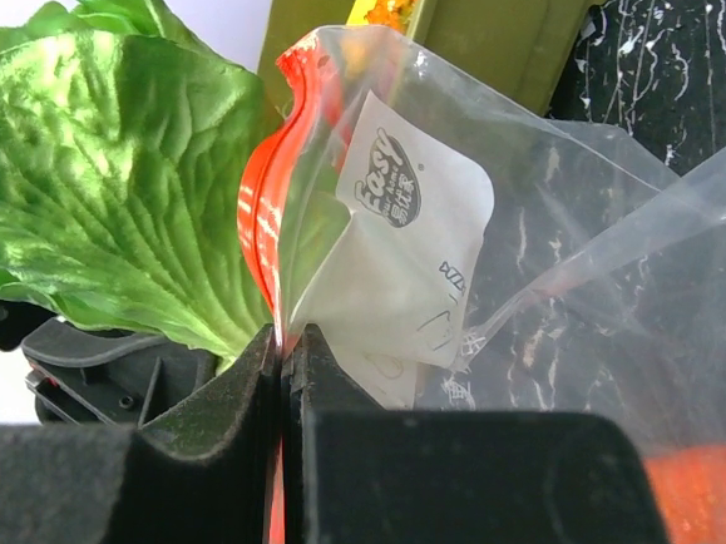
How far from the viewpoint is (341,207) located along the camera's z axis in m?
0.14

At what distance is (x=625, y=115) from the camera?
41.5 cm

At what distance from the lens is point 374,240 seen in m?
0.15

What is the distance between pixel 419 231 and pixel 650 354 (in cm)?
23.5

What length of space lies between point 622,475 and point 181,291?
13.2 centimetres

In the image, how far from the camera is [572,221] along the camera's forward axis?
1.188 ft

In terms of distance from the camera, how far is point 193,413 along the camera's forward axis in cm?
8.4

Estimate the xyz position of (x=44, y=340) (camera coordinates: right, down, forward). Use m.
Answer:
(-0.156, 0.033, 0.252)

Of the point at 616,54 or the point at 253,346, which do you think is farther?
the point at 616,54

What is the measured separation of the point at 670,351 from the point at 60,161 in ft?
1.06

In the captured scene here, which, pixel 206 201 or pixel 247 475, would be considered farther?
pixel 206 201

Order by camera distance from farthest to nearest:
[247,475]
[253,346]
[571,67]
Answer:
[571,67] > [253,346] > [247,475]

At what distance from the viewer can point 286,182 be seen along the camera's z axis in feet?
0.42

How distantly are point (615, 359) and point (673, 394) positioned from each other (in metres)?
0.03

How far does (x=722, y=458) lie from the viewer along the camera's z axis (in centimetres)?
29.7

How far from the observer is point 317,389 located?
96 millimetres

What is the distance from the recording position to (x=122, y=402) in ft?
0.81

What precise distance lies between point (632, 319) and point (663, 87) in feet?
0.57

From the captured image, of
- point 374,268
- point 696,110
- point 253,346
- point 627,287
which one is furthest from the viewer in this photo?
point 696,110

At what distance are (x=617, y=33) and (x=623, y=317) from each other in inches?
9.11

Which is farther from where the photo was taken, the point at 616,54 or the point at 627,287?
the point at 616,54

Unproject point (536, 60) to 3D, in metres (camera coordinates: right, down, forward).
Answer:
(0.130, -0.160, 0.423)

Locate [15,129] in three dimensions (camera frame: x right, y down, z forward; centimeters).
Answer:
(-9.1, -3.7, 13.4)
